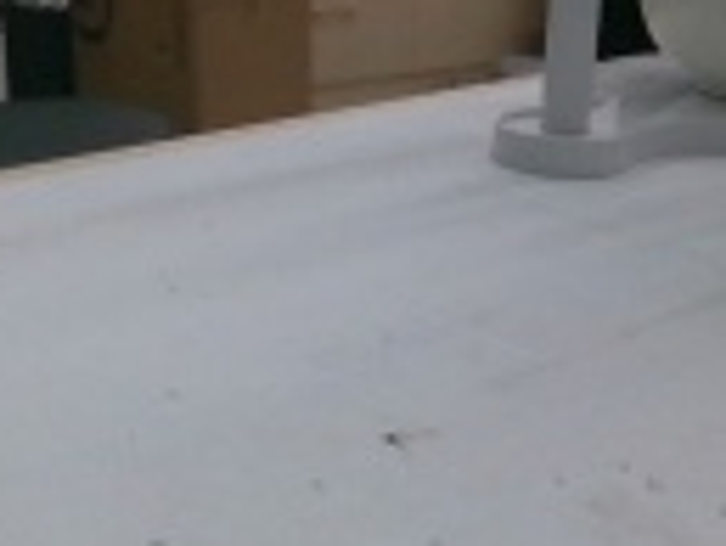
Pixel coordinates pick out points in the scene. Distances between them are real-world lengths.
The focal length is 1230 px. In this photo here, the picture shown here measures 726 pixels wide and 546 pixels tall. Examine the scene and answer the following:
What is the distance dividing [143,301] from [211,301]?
0.020m

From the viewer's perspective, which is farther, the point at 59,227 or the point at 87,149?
the point at 87,149

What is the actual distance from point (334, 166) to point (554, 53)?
101 millimetres

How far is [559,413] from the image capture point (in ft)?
0.979

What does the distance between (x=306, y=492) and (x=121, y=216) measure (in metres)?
0.198

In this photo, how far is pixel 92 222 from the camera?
427 millimetres

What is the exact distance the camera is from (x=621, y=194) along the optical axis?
18.81 inches

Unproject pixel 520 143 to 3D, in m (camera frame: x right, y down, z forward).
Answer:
(0.064, -0.053, 0.503)

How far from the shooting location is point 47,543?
24.0cm

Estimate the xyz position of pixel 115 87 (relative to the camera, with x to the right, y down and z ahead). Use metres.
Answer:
(-0.480, -0.359, 2.364)

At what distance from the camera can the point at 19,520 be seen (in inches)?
9.71

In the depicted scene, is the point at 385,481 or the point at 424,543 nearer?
the point at 424,543

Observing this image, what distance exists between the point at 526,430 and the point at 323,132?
11.35 inches

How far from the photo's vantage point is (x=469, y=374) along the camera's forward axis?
32.0cm

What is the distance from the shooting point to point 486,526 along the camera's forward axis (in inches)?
9.86

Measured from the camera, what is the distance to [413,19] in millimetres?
3148

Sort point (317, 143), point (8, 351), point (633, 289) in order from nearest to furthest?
1. point (8, 351)
2. point (633, 289)
3. point (317, 143)

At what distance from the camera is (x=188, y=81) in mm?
2219

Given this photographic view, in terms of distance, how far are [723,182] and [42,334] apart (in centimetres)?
28.5

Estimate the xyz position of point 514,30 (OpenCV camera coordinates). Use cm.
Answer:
(41.7, -66.6, 338.9)

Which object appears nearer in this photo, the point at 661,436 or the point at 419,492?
the point at 419,492

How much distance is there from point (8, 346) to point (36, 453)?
6.2 centimetres

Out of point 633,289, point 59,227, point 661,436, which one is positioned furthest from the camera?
point 59,227
